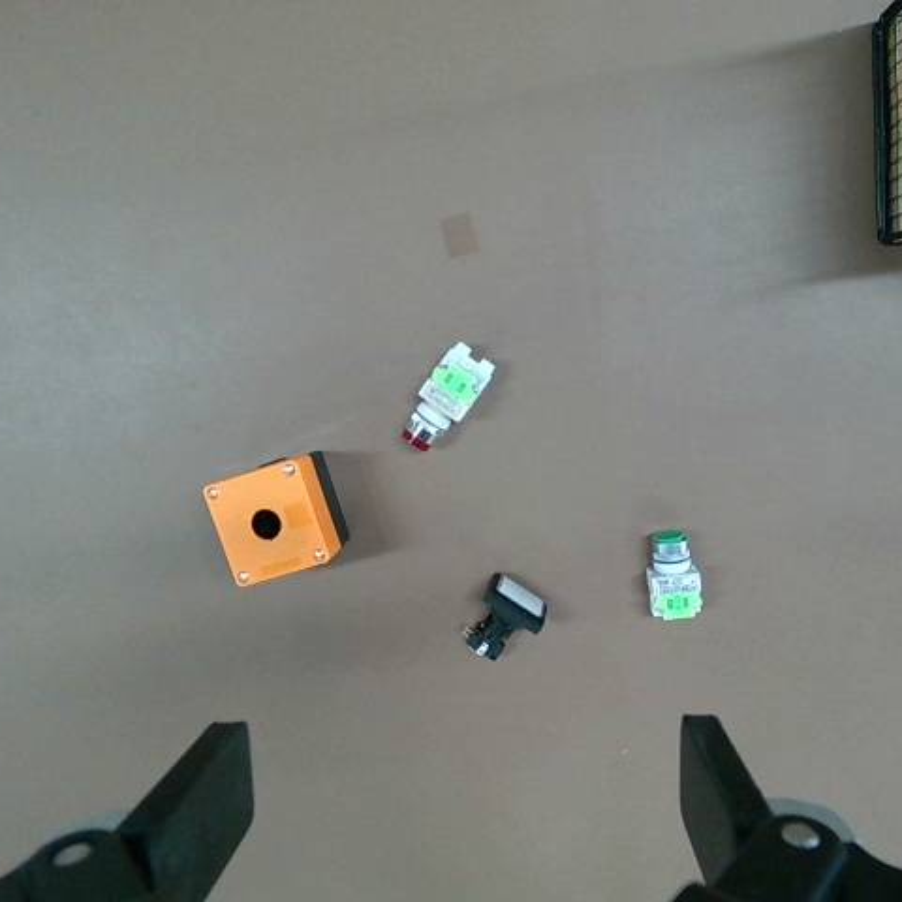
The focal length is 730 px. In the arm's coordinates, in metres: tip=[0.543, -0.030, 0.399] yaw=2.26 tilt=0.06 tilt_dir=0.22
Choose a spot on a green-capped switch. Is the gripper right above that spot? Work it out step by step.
Green-capped switch: at (671, 577)
Going straight down, the gripper lands at: (519, 463)
Gap right in the image ~ 0.113 m
Gap up in the image ~ -0.084 m
Image right, in the arm's axes = (cos(yaw), sin(yaw)) = (cos(2.26), sin(2.26)) = (-0.636, 0.772)
Image up, in the arm's axes = (-sin(yaw), cos(yaw)) = (-0.772, -0.636)
Move = gap right * image right + gap up * image up = 0.113 * (-0.636, 0.772) + (-0.084) * (-0.772, -0.636) = (-0.007, 0.141) m
New position = tip + move = (0.543, -0.030) + (-0.007, 0.141) = (0.536, 0.111) m
Length of the move = sqrt((-0.007)**2 + 0.141**2) = 0.141 m
Lined up (within 0.02 m)? 0.141 >= 0.02, so no
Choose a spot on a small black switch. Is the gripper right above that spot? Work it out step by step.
Small black switch: at (506, 613)
Going straight down, the gripper lands at: (519, 463)
Gap right in the image ~ -0.011 m
Gap up in the image ~ -0.110 m
Image right, in the arm's axes = (cos(yaw), sin(yaw)) = (cos(2.26), sin(2.26)) = (-0.636, 0.772)
Image up, in the arm's axes = (-sin(yaw), cos(yaw)) = (-0.772, -0.636)
Move = gap right * image right + gap up * image up = -0.011 * (-0.636, 0.772) + (-0.110) * (-0.772, -0.636) = (0.092, 0.061) m
New position = tip + move = (0.543, -0.030) + (0.092, 0.061) = (0.635, 0.031) m
Length of the move = sqrt(0.092**2 + 0.061**2) = 0.110 m
Lined up (within 0.02 m)? 0.110 >= 0.02, so no
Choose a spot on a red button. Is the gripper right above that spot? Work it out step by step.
Red button: at (450, 393)
Going straight down, the gripper lands at: (519, 463)
Gap right in the image ~ -0.049 m
Gap up in the image ~ 0.056 m
Image right, in the arm's axes = (cos(yaw), sin(yaw)) = (cos(2.26), sin(2.26)) = (-0.636, 0.772)
Image up, in the arm's axes = (-sin(yaw), cos(yaw)) = (-0.772, -0.636)
Move = gap right * image right + gap up * image up = -0.049 * (-0.636, 0.772) + 0.056 * (-0.772, -0.636) = (-0.012, -0.073) m
New position = tip + move = (0.543, -0.030) + (-0.012, -0.073) = (0.531, -0.103) m
Length of the move = sqrt((-0.012)**2 + (-0.073)**2) = 0.074 m
Lined up (within 0.02 m)? 0.074 >= 0.02, so no
